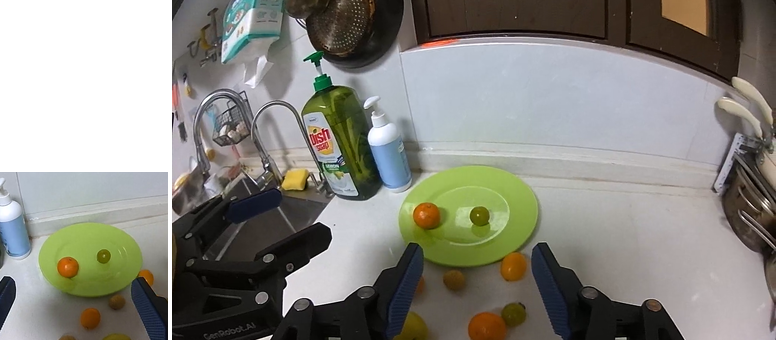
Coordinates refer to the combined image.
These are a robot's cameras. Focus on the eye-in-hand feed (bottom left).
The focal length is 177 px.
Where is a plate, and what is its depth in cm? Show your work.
Position in the image: (121, 238)
Opposite edges: (38, 260), (142, 260)
Apparent span = 142 − 38 = 104 px
Physical span ≈ 22.0 cm
Depth = focal length × physical span / apparent span = 177 × 22.0 / 104 = 37.4 cm
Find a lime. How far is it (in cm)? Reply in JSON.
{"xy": [104, 256], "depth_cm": 35.7}
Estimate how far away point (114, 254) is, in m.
0.386
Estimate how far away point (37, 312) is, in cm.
28.8
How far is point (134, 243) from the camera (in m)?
0.390
